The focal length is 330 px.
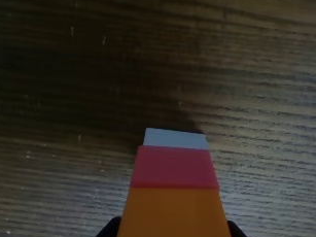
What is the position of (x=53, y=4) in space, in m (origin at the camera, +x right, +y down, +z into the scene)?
(-0.041, -0.045, 0.132)

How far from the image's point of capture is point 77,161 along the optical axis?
5.93 inches

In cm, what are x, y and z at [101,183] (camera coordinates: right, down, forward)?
(-2.6, 3.0, 15.3)

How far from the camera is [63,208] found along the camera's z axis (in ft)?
0.516

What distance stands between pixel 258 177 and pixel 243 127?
2.6 centimetres

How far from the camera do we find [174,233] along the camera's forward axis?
7.8cm

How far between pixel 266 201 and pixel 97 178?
0.259 ft

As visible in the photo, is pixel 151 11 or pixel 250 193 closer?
pixel 151 11

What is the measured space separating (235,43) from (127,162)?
0.227 feet

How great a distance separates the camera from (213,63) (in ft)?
0.450

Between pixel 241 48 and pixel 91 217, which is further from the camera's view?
pixel 91 217

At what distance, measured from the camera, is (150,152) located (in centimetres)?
11.5

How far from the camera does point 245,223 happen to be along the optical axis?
158mm

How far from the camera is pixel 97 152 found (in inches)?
5.87

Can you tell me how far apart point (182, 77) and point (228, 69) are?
1.9 cm

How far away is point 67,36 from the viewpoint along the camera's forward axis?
135mm
